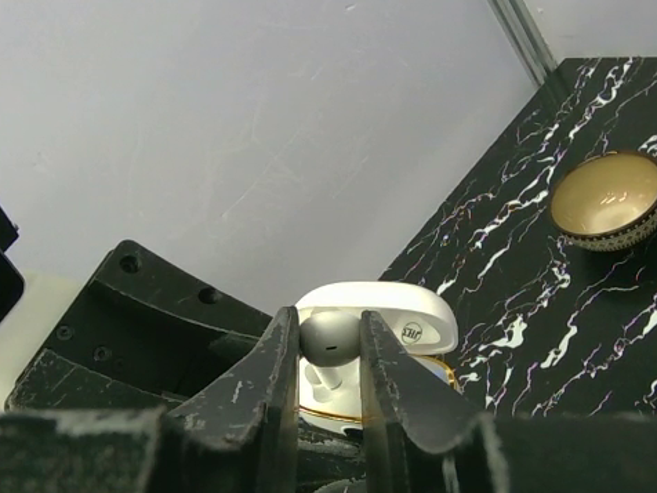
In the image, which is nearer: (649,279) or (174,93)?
(649,279)

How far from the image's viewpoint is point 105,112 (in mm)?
591

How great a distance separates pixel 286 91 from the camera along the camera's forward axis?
673 mm

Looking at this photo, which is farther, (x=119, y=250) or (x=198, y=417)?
(x=119, y=250)

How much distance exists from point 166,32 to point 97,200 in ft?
0.66

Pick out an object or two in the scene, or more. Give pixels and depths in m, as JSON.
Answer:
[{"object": "white earbud", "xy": [333, 336], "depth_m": 0.142}]

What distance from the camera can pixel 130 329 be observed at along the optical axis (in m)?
0.20

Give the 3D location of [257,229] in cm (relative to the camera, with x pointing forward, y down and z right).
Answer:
(70.8, -2.1, -9.2)

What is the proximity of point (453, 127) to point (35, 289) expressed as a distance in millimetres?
690

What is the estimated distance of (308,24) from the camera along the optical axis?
659 mm

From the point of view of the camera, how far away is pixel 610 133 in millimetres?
649

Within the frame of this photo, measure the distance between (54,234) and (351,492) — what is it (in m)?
0.43

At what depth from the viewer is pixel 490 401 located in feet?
1.74

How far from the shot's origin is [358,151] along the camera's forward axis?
73.9 centimetres

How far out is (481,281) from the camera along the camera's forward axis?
634 mm

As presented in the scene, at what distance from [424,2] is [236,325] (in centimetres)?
65.0

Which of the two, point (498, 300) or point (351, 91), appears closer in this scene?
point (498, 300)

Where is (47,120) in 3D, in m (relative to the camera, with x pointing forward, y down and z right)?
(0.570, -0.132, -0.295)
